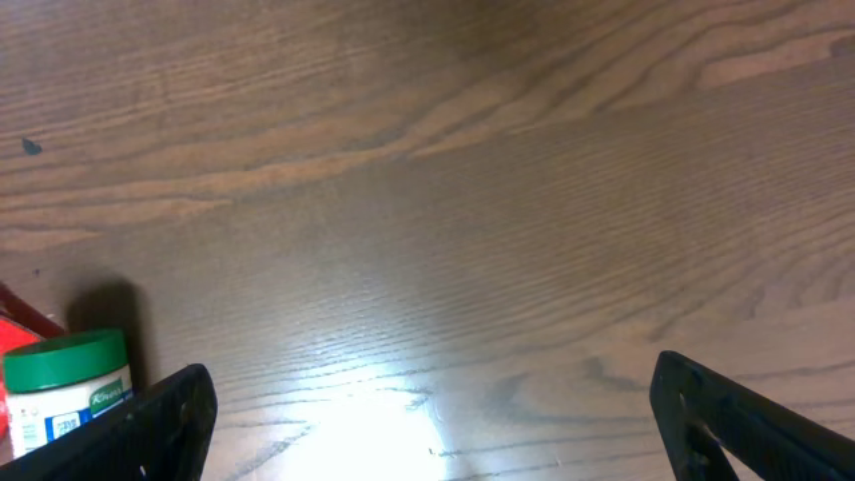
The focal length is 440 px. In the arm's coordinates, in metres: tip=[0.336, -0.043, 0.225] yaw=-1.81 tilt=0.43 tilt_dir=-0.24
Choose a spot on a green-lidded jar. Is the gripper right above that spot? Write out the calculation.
Green-lidded jar: at (67, 373)
Where the gripper would land: (425, 286)
Error right in the image ≈ -0.229 m
Error up in the image ≈ -0.052 m
Image right, in the arm's axes = (cos(yaw), sin(yaw)) = (cos(-1.81), sin(-1.81)) = (-0.237, -0.972)
Image up, in the arm's axes = (-sin(yaw), cos(yaw)) = (0.972, -0.237)
Move = error right × image right + error up × image up = -0.229 × (-0.237, -0.972) + (-0.052) × (0.972, -0.237) = (0.004, 0.235) m
New position = tip + move = (0.336, -0.043) + (0.004, 0.235) = (0.340, 0.192) m
Length of the move = √(0.004² + 0.235²) = 0.235 m
Lined up (within 0.02 m)? 0.235 ≥ 0.02, so no
